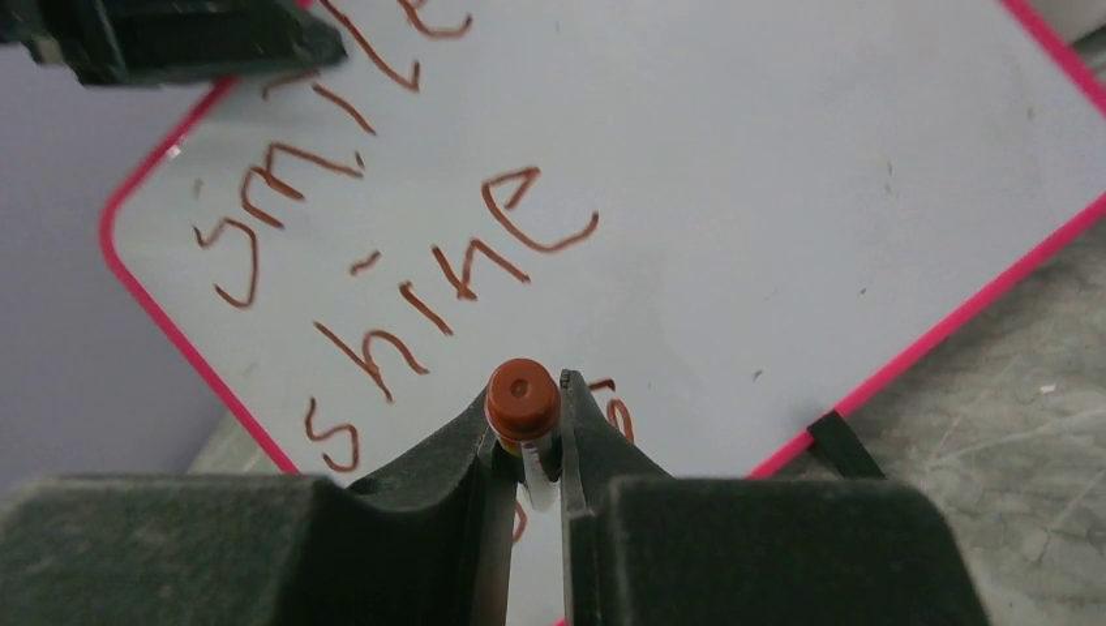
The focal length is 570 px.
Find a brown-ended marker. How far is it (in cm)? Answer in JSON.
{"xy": [523, 391], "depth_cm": 10.3}
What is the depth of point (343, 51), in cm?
24.0
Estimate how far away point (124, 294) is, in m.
0.61
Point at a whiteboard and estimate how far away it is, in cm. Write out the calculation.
Position in the image: (742, 185)
Edge pixels: (104, 241), (1064, 241)
Size in pixels = 1064 - 104 = 960 px
True size ~ 40.4 cm
Distance from the camera = focal length * true size / size in pixels = 570 * 40.4 / 960 = 24.0 cm
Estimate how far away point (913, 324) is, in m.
0.22
